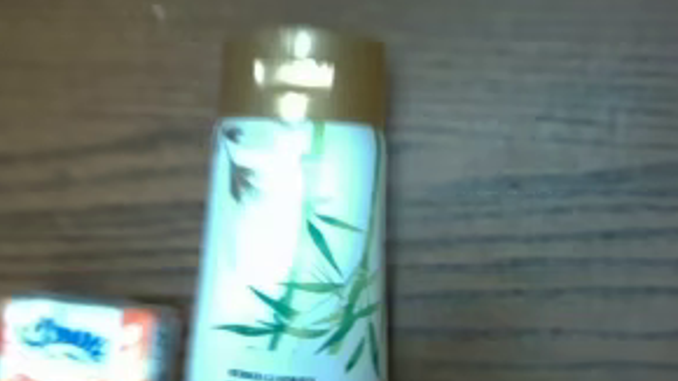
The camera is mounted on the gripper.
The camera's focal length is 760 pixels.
Q: Tell me the distance from the viewpoint to the spot at <473, 220>.
A: 23.9cm
Q: What's the depth to the spot at <75, 174>?
A: 25.8cm
Q: How far does the spot at <92, 127> lie from the point of view of this shot?
A: 26.0cm
Q: From the camera, how far is the spot at <552, 24>?
A: 24.2cm
Q: Tell me how far it is between the spot at <43, 52> and the spot at <527, 129>.
A: 17.0cm
